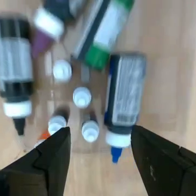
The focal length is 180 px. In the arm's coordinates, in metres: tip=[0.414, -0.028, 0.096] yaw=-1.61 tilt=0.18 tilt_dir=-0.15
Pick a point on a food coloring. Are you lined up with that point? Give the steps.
Food coloring: at (82, 98)
Going straight down, the gripper lands at: (90, 102)
Error right in the picture ≈ -0.009 m
Error up in the picture ≈ 0.010 m
Picture right, in the arm's axes = (cos(yaw), sin(yaw)) = (cos(-1.61), sin(-1.61)) = (-0.039, -0.999)
Picture up, in the arm's axes = (-sin(yaw), cos(yaw)) = (0.999, -0.039)
Move = error right · picture right + error up · picture up = -0.009 · (-0.039, -0.999) + 0.010 · (0.999, -0.039) = (0.010, 0.009) m
Target = tip + move = (0.414, -0.028) + (0.010, 0.009) = (0.424, -0.019) m
Distance to move = √(0.010² + 0.009²) = 0.013 m
Lined up (within 0.02 m)? 0.013 < 0.02, so yes
